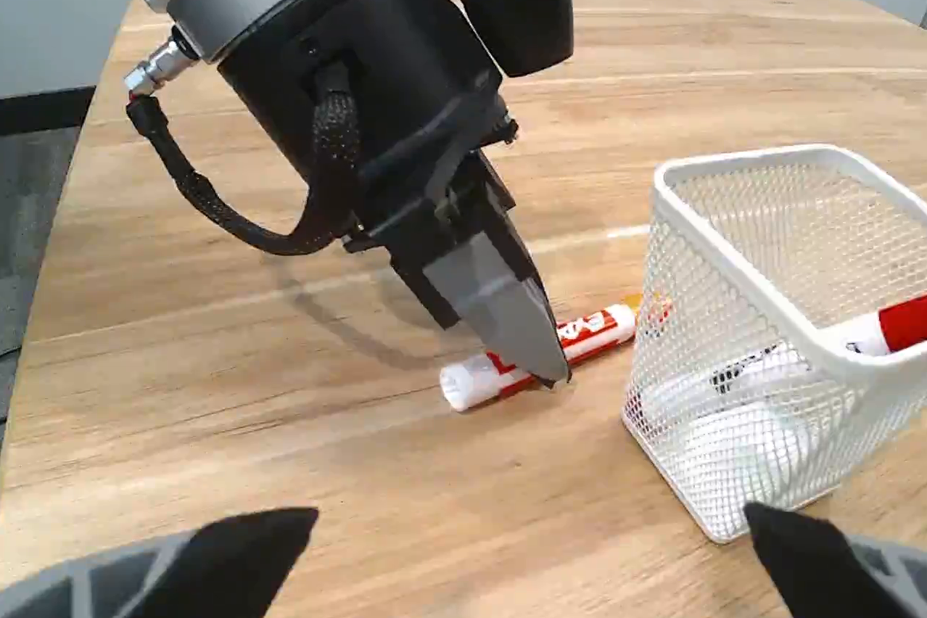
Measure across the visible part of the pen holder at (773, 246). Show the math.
Physical span ≈ 13.3 cm
Edges: (631, 432), (902, 186)
Span in the image = √((902 - 631)² + (432 - 186)²) = 366 px
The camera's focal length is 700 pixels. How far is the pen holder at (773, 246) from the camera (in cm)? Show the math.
Depth = focal length × physical span / span in the image = 700 × 13.3 / 366 = 25.4 cm
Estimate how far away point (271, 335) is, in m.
0.297
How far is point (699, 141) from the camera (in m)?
0.498
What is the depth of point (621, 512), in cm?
25.7
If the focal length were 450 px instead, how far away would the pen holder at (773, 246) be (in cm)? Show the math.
Depth = focal length × physical span / span in the image = 450 × 13.3 / 366 = 16.4 cm
